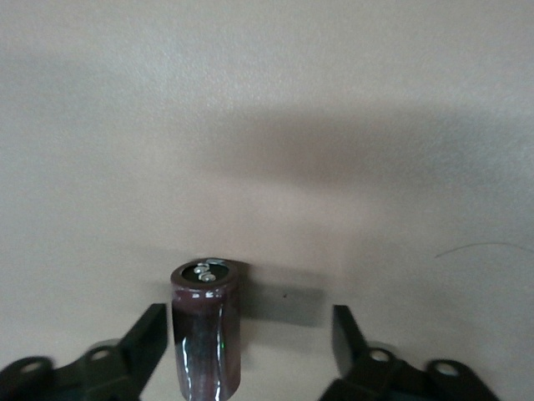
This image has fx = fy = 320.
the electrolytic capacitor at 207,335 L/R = left
